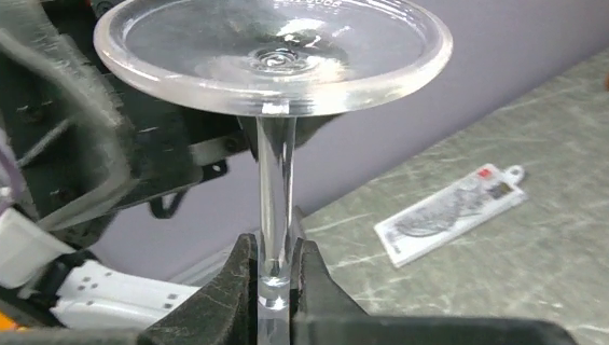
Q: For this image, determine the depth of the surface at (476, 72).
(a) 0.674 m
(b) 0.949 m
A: a
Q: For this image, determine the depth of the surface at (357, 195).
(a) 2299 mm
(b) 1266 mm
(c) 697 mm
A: c
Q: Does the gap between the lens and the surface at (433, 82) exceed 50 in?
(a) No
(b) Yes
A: a
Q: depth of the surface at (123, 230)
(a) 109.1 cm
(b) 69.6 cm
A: b
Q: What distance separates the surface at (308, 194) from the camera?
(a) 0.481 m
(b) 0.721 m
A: b
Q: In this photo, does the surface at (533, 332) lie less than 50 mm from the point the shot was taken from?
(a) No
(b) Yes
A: b
